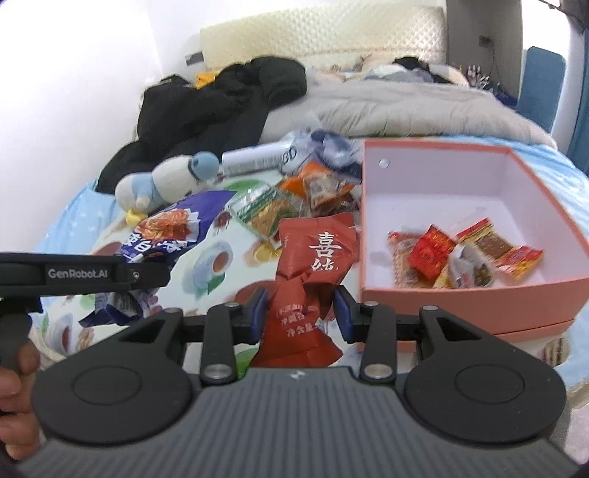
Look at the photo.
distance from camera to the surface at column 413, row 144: 450 mm.
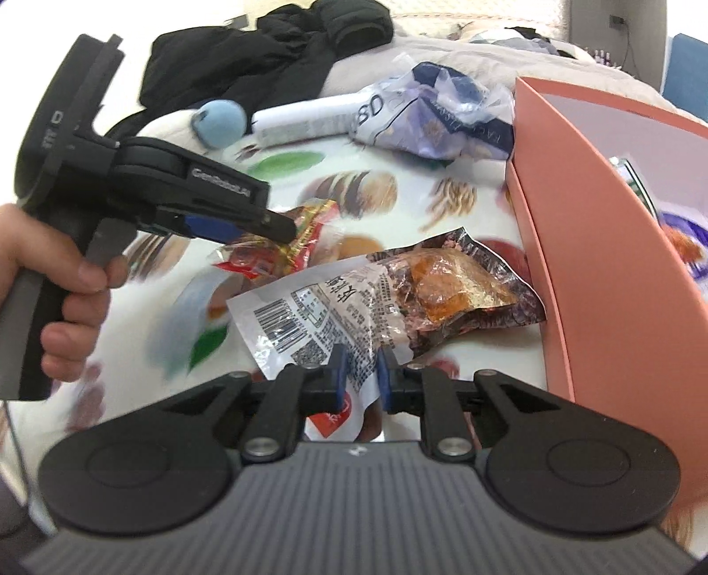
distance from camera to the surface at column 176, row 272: 281 mm.
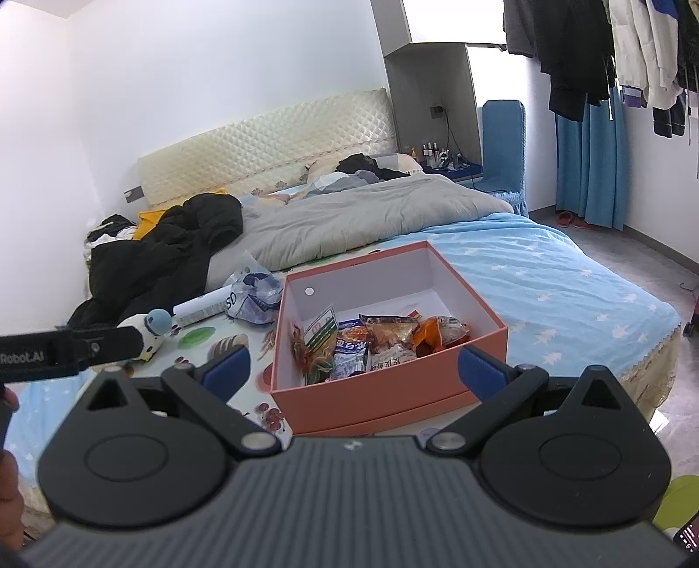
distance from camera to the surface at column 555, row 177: 2068 mm.
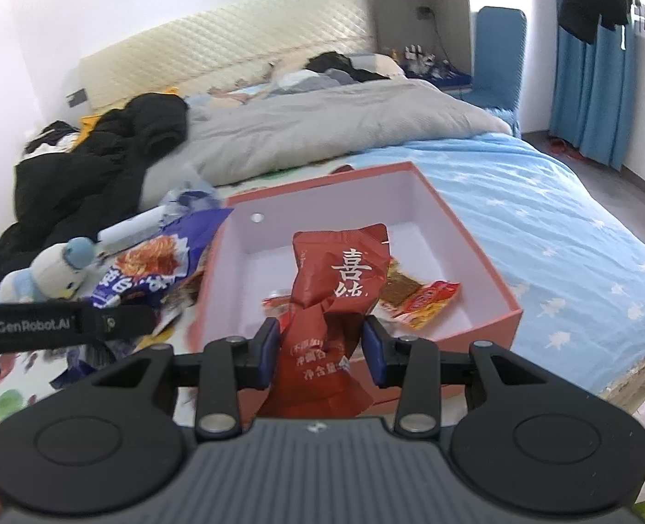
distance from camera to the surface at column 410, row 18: 1658 mm.
